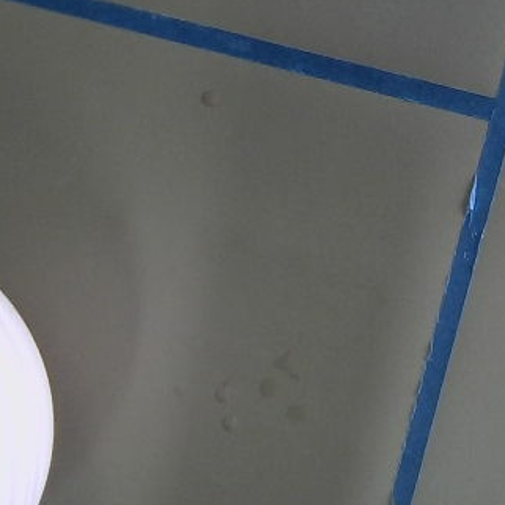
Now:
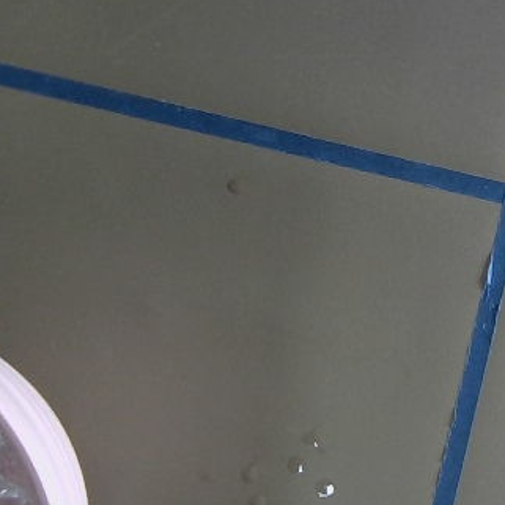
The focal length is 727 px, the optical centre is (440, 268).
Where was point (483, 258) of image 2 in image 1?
[466, 181]
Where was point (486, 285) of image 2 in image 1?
[469, 210]
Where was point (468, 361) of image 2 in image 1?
[446, 291]
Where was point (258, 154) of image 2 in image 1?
[232, 65]
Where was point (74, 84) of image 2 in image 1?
out of view
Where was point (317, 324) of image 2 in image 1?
[289, 246]
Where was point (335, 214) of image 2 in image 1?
[310, 130]
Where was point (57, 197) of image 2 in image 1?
[40, 108]
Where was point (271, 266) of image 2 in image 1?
[244, 183]
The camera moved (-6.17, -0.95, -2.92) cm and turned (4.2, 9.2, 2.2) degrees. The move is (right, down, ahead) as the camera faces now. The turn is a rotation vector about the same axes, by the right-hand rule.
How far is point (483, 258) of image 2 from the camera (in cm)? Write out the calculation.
In image 1: (466, 181)
Lens distortion: small
Corrected for the turn = (466, 181) rotated by (-4.2, -9.2, -2.2) degrees = (347, 236)
Disparity in x = 347 - 483 = -136 px
Pixels from centre = 347 - 440 = -93 px
Depth = (focal length * move right - pixels from centre * move ahead) / disparity = (727 * (-6.17) - (-93) * (-2.92)) / (-136) = (-4485.59 - 271.56) / (-136) = -4757.15 / (-136) = 35.0 cm
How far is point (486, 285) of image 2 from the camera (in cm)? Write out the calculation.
In image 1: (469, 210)
Lens distortion: small
Corrected for the turn = (469, 210) rotated by (-4.2, -9.2, -2.2) degrees = (351, 264)
Disparity in x = 351 - 486 = -135 px
Pixels from centre = 351 - 440 = -89 px
Depth = (focal length * move right - pixels from centre * move ahead) / disparity = (727 * (-6.17) - (-89) * (-2.92)) / (-135) = (-4485.59 - 259.88) / (-135) = -4745.47 / (-135) = 35.2 cm
